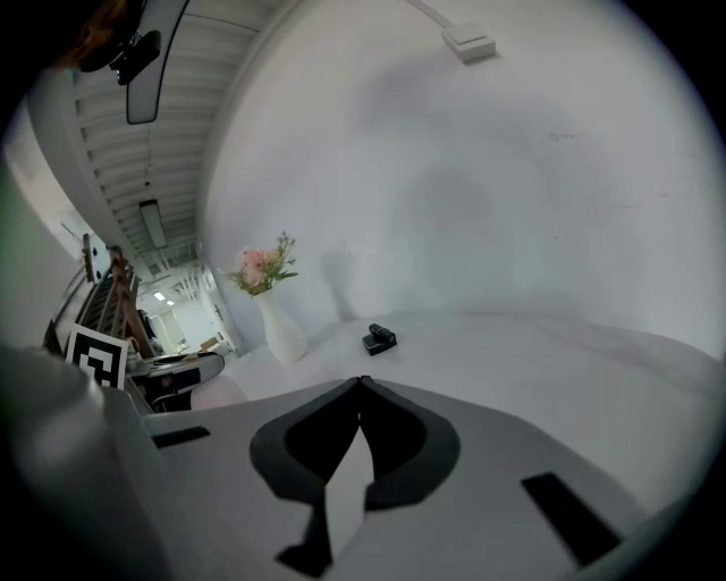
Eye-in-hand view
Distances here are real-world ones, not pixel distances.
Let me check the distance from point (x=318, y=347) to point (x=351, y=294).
About 204 mm
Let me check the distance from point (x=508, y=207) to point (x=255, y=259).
About 525 mm
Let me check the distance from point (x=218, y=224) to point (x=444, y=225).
About 1682 mm
